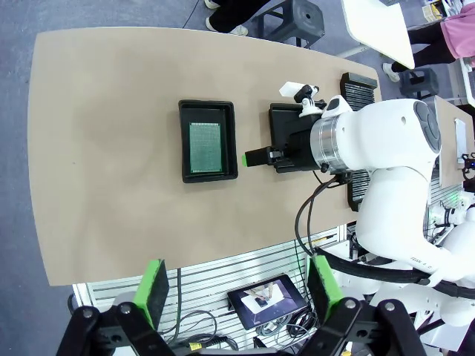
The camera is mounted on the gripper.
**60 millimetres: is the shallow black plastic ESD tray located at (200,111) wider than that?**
Yes

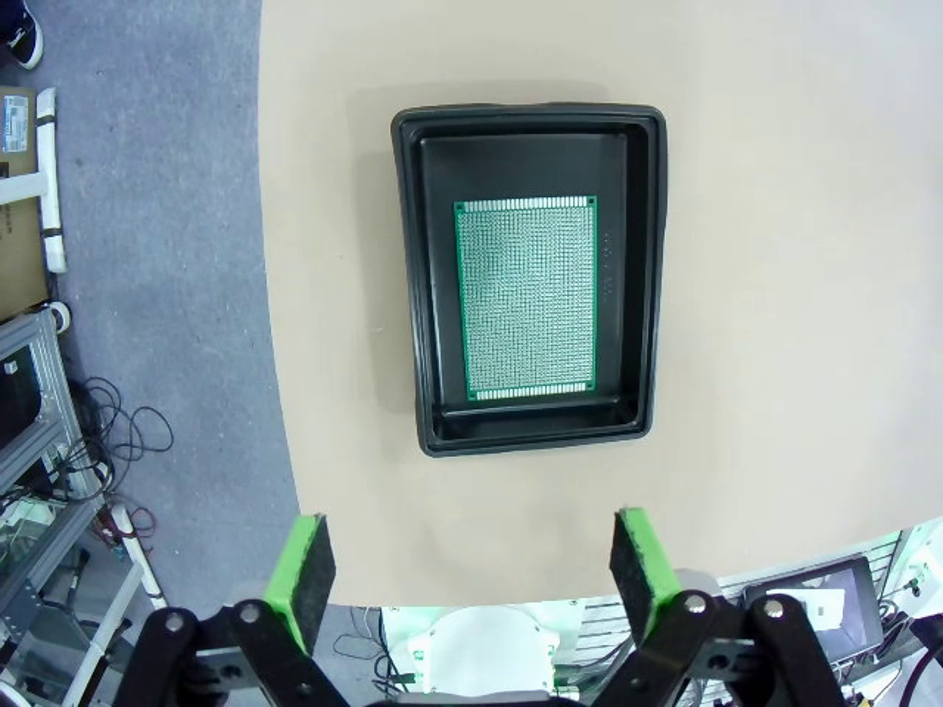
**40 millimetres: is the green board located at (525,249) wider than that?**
Yes

